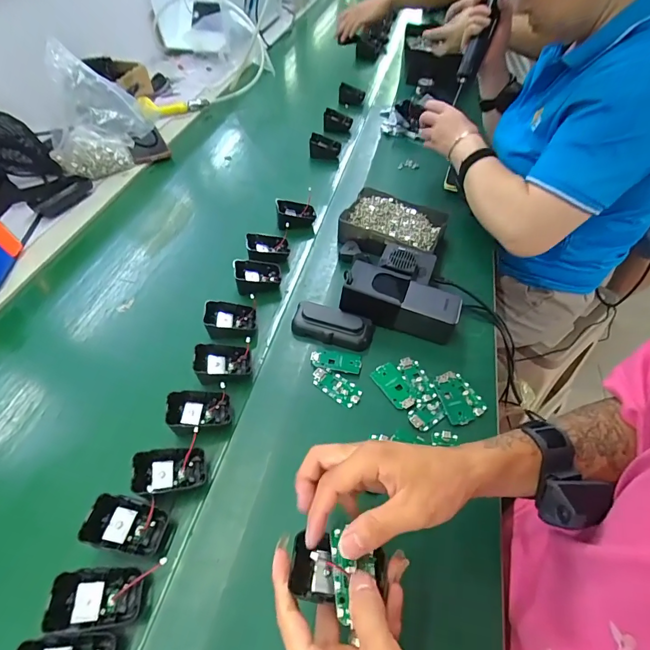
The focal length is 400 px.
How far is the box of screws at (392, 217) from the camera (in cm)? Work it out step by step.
Edges: (341, 213), (438, 243)
Actual span ≈ 16.9 cm
Apparent span = √((438 - 341)² + (243 - 213)²) = 102 px
Depth = focal length × actual span / apparent span = 400 × 16.9 / 102 = 66.3 cm
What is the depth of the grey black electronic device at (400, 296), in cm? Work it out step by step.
Edges: (343, 284), (457, 324)
Actual span ≈ 16.5 cm
Apparent span = √((457 - 343)² + (324 - 284)²) = 121 px
Depth = focal length × actual span / apparent span = 400 × 16.5 / 121 = 54.5 cm
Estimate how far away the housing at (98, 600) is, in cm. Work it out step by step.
Edges: (49, 601), (145, 594)
Actual span ≈ 8.3 cm
Apparent span = √((145 - 49)² + (601 - 594)²) = 96 px
Depth = focal length × actual span / apparent span = 400 × 8.3 / 96 = 34.6 cm
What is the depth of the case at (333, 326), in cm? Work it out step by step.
Edges: (293, 316), (372, 337)
Actual span ≈ 11.0 cm
Apparent span = √((372 - 293)² + (337 - 316)²) = 82 px
Depth = focal length × actual span / apparent span = 400 × 11.0 / 82 = 53.7 cm
